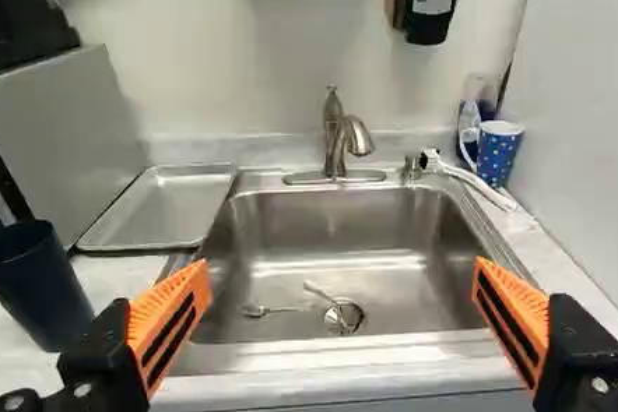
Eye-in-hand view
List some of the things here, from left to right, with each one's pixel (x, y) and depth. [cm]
metal tray: [165, 207], 74.9 cm
metal spoon: [250, 310], 75.5 cm
metal faucet: [344, 133], 63.4 cm
stainless steel sink: [397, 250], 87.7 cm
white dish brush: [429, 159], 85.3 cm
blue polka dot cup: [499, 141], 74.3 cm

